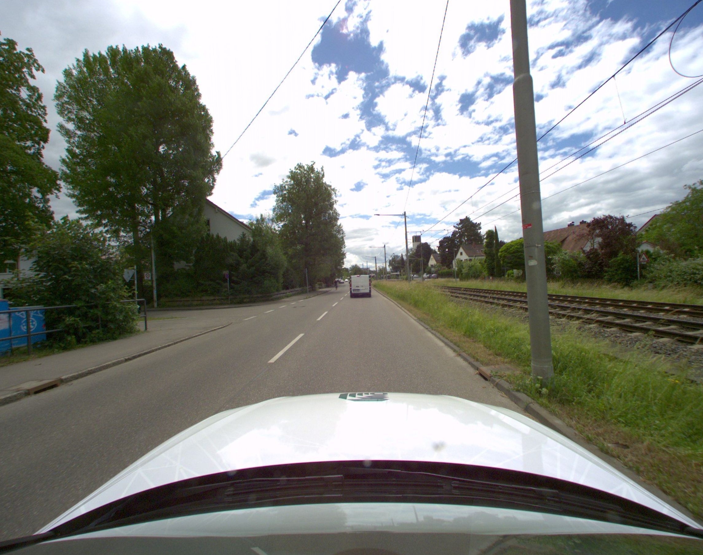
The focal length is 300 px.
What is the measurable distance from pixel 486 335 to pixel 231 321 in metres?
10.7

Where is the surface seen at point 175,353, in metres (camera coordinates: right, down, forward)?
(-4.18, 1.80, 7.21)

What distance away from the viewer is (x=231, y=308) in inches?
876

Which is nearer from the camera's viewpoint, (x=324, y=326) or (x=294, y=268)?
(x=324, y=326)

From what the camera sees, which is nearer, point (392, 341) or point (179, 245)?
point (392, 341)

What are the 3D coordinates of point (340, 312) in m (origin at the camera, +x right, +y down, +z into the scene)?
(-0.50, 1.60, 13.62)

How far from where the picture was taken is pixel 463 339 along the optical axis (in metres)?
6.80

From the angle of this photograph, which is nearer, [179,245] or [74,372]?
[74,372]

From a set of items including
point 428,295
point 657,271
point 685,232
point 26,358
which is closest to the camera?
point 26,358

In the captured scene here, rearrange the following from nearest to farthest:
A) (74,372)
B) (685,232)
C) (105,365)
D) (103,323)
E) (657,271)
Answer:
(74,372)
(105,365)
(103,323)
(657,271)
(685,232)

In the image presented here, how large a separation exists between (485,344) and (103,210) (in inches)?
1558

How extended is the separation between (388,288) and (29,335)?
83.9 ft

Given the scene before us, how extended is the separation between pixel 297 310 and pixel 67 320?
9551mm

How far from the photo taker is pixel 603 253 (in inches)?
962

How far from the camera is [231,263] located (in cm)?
2712

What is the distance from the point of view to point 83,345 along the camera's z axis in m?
8.51

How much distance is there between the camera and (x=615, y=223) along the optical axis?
2455 cm

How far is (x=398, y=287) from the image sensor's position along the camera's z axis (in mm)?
21310

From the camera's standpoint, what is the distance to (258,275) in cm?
2716

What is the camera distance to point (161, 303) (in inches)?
1026

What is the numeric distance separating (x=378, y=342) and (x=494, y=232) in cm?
4951

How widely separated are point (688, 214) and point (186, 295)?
168 ft

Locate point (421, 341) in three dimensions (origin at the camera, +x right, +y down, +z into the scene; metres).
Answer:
(1.68, 1.51, 7.06)
